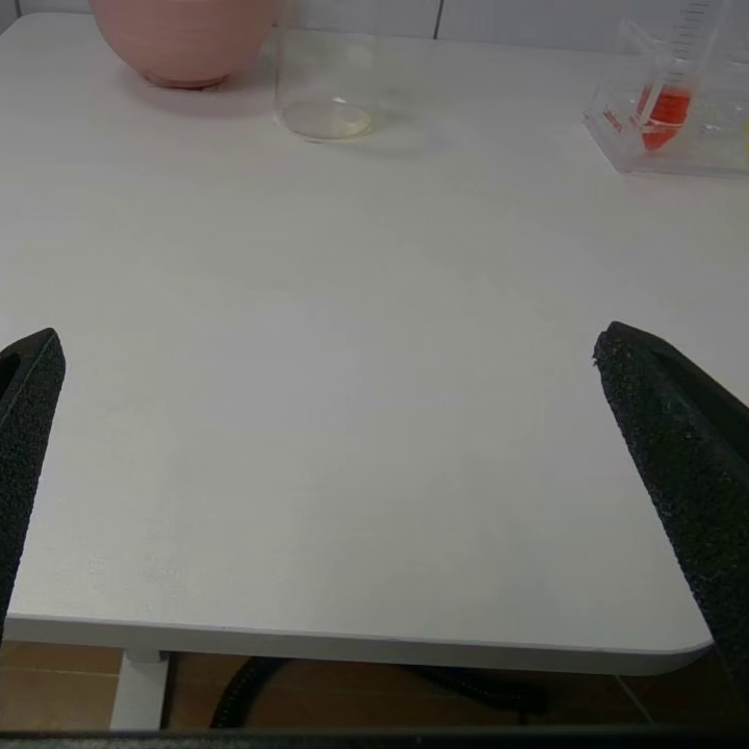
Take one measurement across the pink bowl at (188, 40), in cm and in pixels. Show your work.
Real size: about 11.2 cm
Edge pixels: (108, 44), (261, 44)
Apparent size = 261 - 108 = 153 px
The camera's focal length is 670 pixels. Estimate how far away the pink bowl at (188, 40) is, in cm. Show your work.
Distance from the camera = focal length * real size / apparent size = 670 * 11.2 / 153 = 49.0 cm
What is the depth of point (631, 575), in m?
0.235
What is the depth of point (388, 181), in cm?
42.1
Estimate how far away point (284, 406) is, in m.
0.284
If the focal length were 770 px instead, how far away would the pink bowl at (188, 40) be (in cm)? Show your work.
Distance from the camera = focal length * real size / apparent size = 770 * 11.2 / 153 = 56.4 cm
